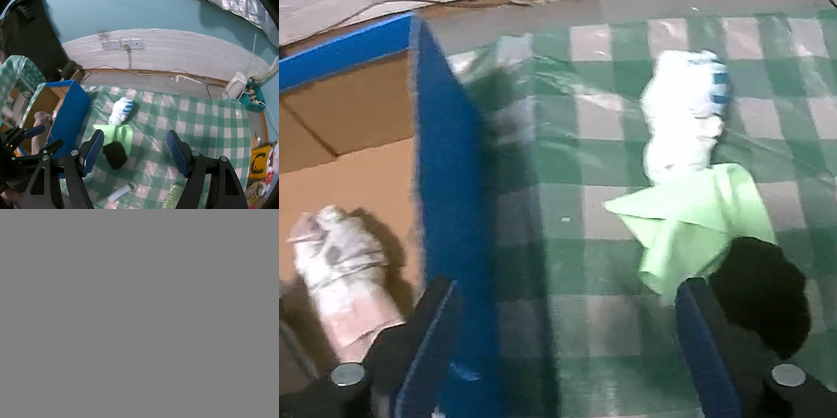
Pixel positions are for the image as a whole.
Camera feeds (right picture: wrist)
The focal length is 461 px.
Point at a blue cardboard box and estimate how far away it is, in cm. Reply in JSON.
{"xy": [449, 201], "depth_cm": 21.7}
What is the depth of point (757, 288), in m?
0.222
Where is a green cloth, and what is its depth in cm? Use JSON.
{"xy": [689, 223], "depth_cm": 23.8}
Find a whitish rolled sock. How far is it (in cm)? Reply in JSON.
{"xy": [340, 261], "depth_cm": 24.9}
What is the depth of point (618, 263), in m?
0.262
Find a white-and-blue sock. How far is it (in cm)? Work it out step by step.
Position in the image: (685, 118)
Edge pixels: (644, 116), (725, 116)
Size in pixels = 725 - 644 = 81 px
Physical size ≈ 5.1 cm
Distance from the camera = focal length × physical size / size in pixels = 461 × 5.1 / 81 = 29.0 cm
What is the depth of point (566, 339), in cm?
23.8
